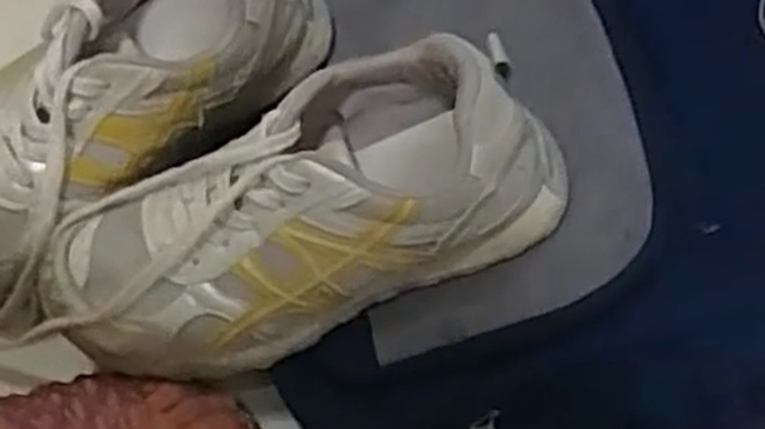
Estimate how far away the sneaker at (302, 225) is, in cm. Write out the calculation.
Edges: (49, 323), (529, 110)
True span across the line of sight: about 24.8 cm
Apparent span = sqrt((529 - 49)^2 + (323 - 110)^2) = 525 px
Focal length: about 960 px
Distance = focal length * true span / apparent span = 960 * 24.8 / 525 = 45.3 cm
